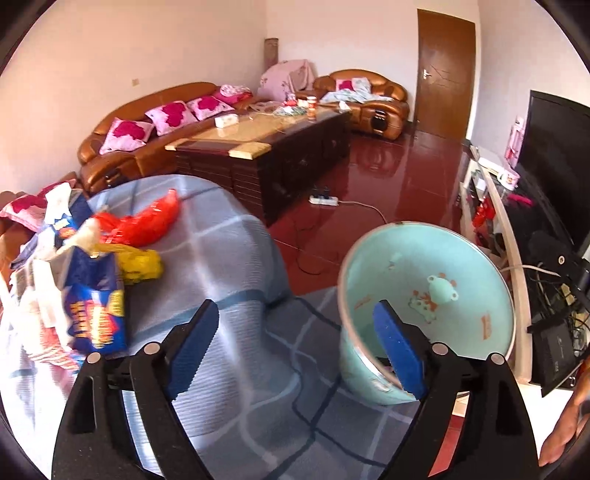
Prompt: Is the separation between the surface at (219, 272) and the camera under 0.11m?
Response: No.

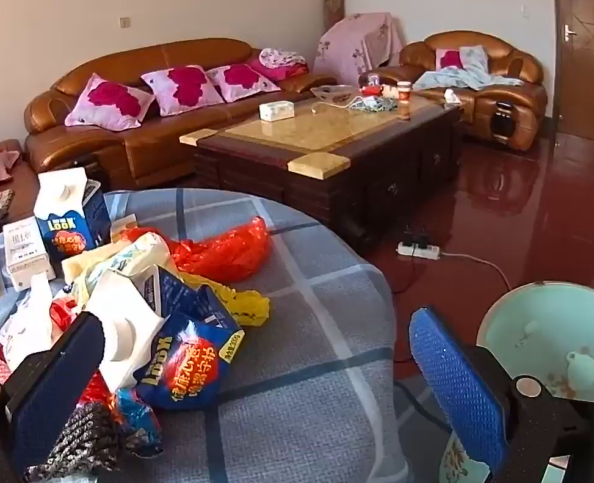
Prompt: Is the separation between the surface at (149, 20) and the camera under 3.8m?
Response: Yes.

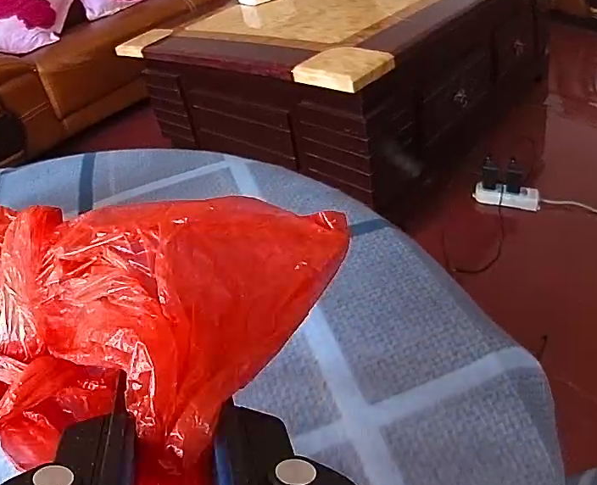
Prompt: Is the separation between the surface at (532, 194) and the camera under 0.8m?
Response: No.

